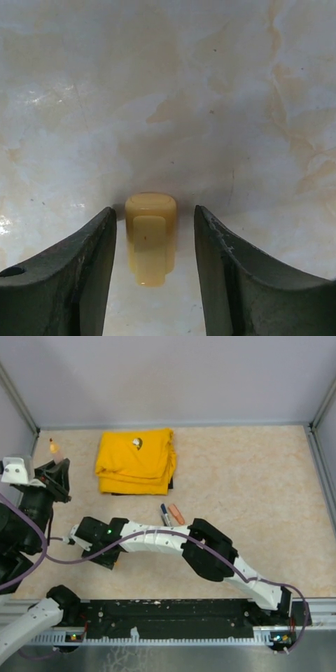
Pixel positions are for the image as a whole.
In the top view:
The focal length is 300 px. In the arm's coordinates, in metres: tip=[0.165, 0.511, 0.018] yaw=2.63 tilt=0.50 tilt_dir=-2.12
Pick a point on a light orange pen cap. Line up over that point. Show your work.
Light orange pen cap: at (150, 239)
Spot straight below the gripper: (155, 211)
Gap right in the image: about -0.002 m
Gap up in the image: about -0.006 m
Image right, in the arm's axes = (cos(yaw), sin(yaw)) = (cos(2.63), sin(2.63)) = (-0.872, 0.490)
Image up, in the arm's axes = (-sin(yaw), cos(yaw)) = (-0.490, -0.872)
Move = gap right * image right + gap up * image up = -0.002 * (-0.872, 0.490) + (-0.006) * (-0.490, -0.872) = (0.005, 0.004) m
Goal = tip + move = (0.165, 0.511) + (0.005, 0.004) = (0.170, 0.515) m
Distance to move = sqrt(0.005^2 + 0.004^2) = 0.006 m
Lined up to begin with (within 0.02 m)? 0.006 < 0.02, so yes
